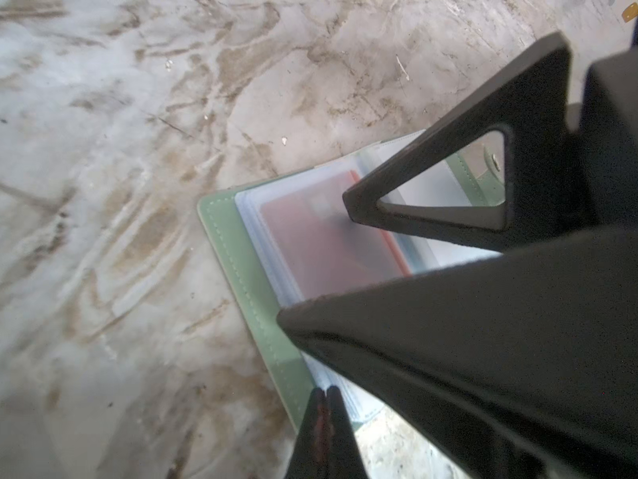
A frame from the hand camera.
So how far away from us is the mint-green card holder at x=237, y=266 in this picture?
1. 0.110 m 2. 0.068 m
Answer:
1
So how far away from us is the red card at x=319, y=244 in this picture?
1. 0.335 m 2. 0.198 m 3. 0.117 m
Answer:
3
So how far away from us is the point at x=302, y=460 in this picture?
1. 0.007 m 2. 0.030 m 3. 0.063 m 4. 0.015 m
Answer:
3
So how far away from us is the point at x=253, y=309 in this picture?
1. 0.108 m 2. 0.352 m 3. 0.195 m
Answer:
1
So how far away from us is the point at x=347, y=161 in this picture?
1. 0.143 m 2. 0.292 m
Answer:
1
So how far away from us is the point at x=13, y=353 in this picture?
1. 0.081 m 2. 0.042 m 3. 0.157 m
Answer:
1
